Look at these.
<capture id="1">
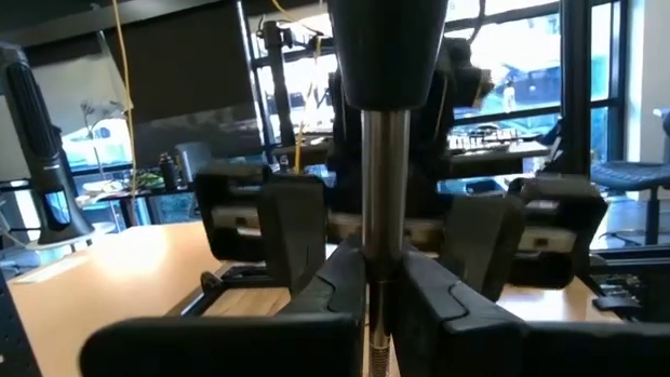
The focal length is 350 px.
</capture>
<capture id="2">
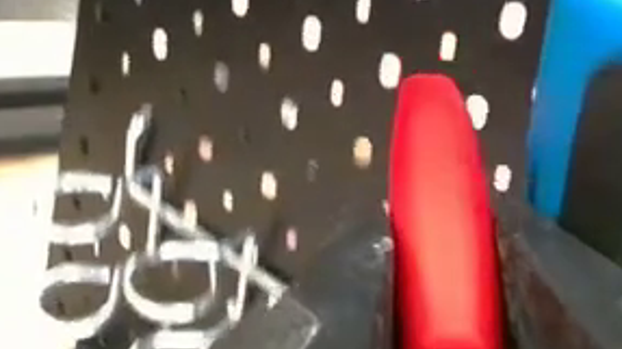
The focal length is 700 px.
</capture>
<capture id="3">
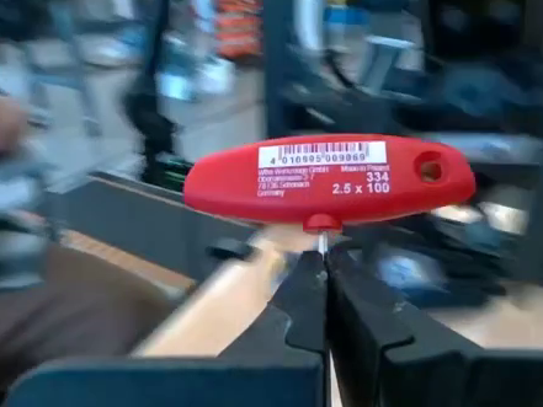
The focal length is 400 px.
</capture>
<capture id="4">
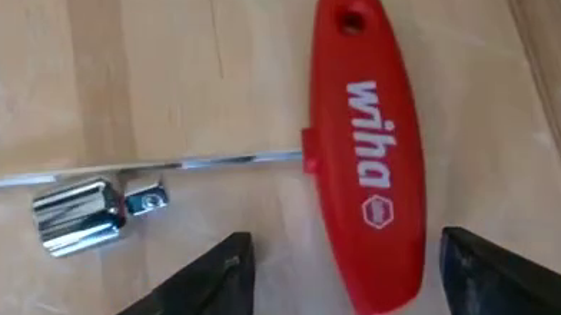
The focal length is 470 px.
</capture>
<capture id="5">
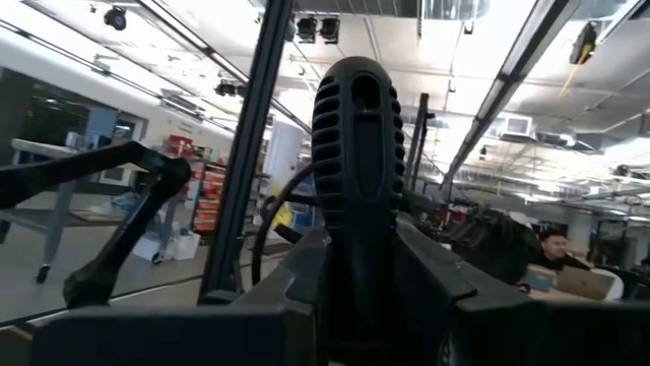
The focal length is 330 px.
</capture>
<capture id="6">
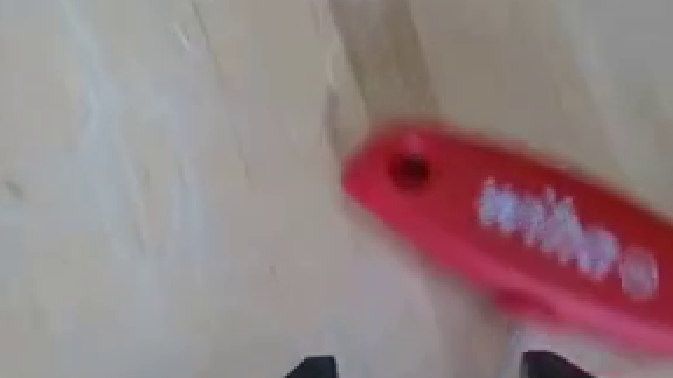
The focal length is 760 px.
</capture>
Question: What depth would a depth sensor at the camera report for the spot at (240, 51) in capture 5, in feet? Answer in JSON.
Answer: {"value_ft": 14}

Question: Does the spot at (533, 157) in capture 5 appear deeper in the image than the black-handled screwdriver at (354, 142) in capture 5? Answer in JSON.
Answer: {"value": true}

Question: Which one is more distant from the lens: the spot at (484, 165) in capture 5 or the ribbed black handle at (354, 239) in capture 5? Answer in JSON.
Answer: {"value": "spot at (484, 165) in capture 5"}

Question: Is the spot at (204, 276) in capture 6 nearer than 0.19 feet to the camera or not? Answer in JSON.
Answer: {"value": false}

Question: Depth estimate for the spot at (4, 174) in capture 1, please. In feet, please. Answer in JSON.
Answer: {"value_ft": 11}

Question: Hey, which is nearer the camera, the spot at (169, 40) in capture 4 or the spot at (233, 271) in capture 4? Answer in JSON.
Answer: {"value": "spot at (233, 271) in capture 4"}

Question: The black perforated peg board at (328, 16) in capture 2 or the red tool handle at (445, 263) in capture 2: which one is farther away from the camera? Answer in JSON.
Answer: {"value": "black perforated peg board"}

